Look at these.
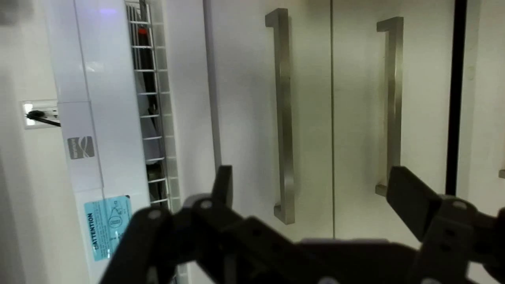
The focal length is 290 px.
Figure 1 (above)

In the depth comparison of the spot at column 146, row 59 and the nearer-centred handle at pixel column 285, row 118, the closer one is the nearer-centred handle at pixel column 285, row 118.
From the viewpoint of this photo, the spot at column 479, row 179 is 463 millimeters away.
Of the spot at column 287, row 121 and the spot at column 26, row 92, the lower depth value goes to the spot at column 287, row 121.
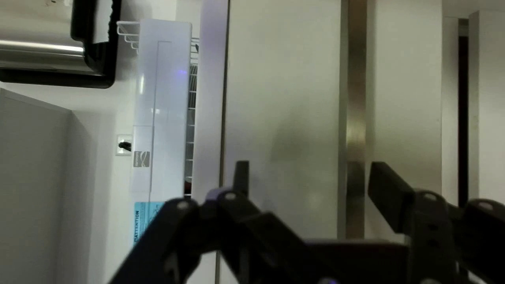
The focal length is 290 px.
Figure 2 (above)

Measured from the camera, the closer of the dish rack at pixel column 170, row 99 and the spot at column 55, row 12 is the dish rack at pixel column 170, row 99.
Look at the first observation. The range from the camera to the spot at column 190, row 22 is 275 millimeters.
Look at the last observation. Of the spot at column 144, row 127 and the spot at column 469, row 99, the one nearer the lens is the spot at column 469, row 99.
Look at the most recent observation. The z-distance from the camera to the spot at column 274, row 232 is 91 millimeters.
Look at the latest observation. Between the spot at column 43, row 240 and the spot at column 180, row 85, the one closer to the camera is the spot at column 180, row 85.
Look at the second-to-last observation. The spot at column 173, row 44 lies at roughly 272 millimeters from the camera.
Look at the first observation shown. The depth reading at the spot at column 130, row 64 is 430 millimeters.
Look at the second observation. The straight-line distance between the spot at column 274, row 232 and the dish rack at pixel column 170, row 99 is 530 millimeters.
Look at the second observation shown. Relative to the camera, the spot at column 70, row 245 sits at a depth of 938 millimeters.
